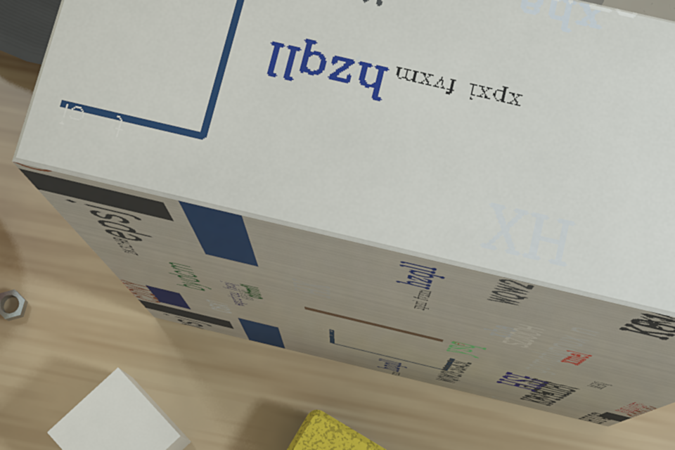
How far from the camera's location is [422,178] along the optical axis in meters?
0.264

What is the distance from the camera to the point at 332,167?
0.869 ft

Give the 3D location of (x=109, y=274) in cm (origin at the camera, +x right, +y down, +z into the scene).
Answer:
(-8.3, 1.8, 47.2)

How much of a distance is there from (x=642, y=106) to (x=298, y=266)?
0.087 metres

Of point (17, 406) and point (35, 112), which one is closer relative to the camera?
point (35, 112)

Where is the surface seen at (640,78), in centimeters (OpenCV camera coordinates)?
(6.3, -3.0, 26.9)

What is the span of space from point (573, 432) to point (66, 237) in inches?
7.69

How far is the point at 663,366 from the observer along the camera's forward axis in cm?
31.6

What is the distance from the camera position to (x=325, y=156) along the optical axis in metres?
0.265

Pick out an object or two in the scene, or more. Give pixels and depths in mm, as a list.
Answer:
- block (118, 420): 429 mm

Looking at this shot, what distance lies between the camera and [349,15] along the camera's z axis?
10.72 inches

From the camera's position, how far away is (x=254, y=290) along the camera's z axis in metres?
0.354

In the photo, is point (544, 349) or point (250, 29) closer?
point (250, 29)

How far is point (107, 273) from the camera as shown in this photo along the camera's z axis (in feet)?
1.549

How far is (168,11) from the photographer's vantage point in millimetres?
273

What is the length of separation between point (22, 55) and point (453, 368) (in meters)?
0.192

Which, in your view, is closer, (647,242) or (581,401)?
(647,242)

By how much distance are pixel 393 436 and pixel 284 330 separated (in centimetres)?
6.9
